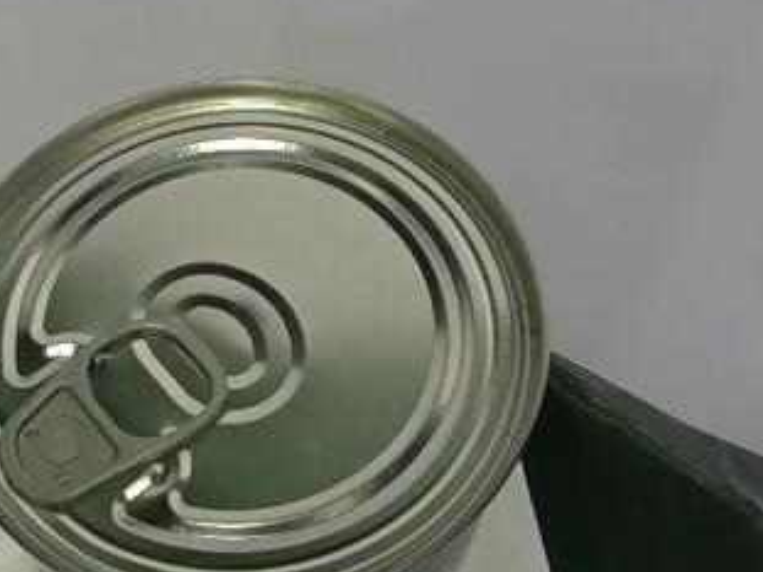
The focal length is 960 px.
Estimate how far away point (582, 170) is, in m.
0.335
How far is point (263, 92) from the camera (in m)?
0.142
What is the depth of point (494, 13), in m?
0.300
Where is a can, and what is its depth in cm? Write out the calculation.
Position in the image: (239, 332)
Edge pixels: (39, 562), (496, 199)
Size in pixels = √((496 - 39)² + (562 - 199)²) = 584 px
Actual size ≈ 7.5 cm
Distance from the camera = focal length · actual size / size in pixels = 960 · 7.5 / 584 = 12.3 cm
